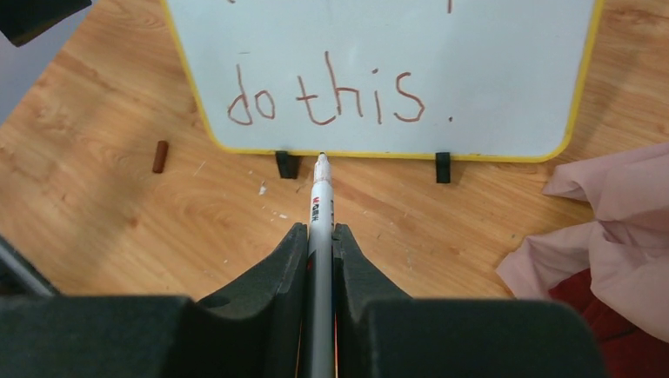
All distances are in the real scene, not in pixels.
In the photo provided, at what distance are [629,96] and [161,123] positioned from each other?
52.5 cm

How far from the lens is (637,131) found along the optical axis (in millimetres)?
326

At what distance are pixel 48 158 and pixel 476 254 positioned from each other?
58.3cm

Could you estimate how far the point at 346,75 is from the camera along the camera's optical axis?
1.057 feet

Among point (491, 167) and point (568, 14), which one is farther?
point (491, 167)

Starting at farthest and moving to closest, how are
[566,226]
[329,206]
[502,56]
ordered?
[566,226] > [502,56] > [329,206]

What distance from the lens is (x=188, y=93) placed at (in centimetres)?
49.7

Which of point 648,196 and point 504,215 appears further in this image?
point 504,215

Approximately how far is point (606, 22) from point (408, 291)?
13.12 inches

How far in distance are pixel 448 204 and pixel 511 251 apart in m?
0.07

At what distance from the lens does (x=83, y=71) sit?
0.58m

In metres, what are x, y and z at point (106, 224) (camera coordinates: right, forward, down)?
(-0.283, 0.464, 0.044)

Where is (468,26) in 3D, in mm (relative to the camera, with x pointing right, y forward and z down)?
(99, 272, -120)

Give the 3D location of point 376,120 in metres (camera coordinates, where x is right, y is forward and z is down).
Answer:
(0.038, 0.340, -0.063)

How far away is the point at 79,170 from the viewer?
1.667 ft

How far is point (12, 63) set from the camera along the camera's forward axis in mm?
596

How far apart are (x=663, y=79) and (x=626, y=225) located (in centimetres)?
20.1

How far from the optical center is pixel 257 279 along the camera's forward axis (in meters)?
0.09

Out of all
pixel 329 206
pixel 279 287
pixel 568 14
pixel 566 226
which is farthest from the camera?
pixel 566 226

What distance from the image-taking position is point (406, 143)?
34.5 cm

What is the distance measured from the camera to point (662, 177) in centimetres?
19.2

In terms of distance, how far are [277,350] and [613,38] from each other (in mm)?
443

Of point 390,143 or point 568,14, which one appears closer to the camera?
point 568,14
